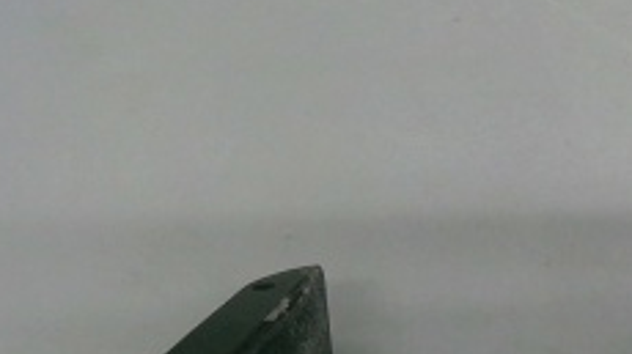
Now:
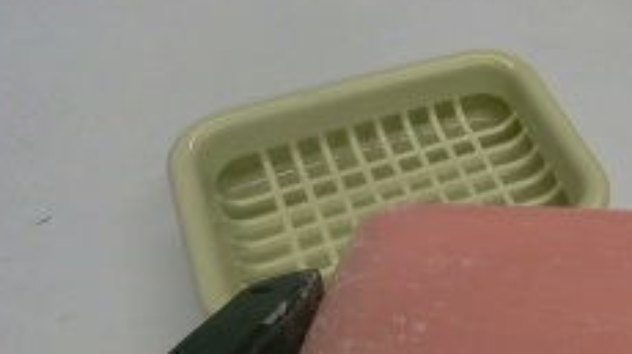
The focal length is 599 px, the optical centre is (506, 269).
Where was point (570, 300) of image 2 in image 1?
out of view
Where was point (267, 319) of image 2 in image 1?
on the gripper
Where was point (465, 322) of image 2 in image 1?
out of view
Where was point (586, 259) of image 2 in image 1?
out of view
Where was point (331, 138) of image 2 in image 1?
out of view
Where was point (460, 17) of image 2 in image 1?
out of view
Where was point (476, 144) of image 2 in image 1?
out of view
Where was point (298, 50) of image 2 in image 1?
out of view
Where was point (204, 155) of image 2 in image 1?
out of view
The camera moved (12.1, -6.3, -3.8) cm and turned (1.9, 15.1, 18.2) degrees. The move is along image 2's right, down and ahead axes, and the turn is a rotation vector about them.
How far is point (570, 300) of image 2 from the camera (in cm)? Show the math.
Match in image 1: out of view, so can't triangulate
Depth ≈ 8.2 cm
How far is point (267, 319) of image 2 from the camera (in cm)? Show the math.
Match in image 1: it moves with the camera, so can't triangulate
Depth ≈ 7.7 cm
